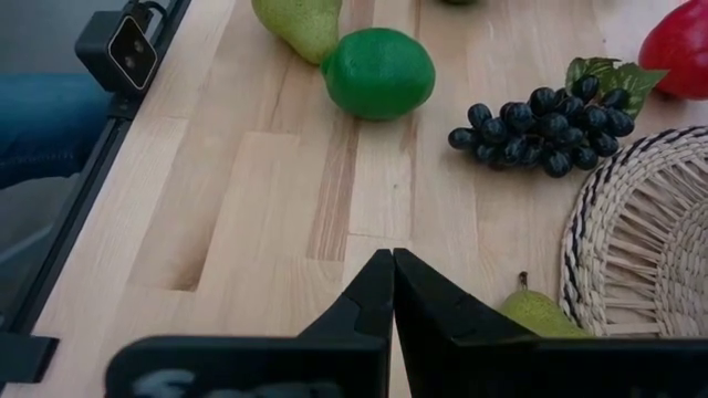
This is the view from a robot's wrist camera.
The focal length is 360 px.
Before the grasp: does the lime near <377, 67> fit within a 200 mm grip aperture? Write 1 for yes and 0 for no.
1
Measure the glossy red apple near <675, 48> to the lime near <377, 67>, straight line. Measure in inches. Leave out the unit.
9.8
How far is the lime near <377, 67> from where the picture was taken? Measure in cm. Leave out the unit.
25.1
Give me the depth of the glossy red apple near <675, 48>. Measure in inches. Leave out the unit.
11.3
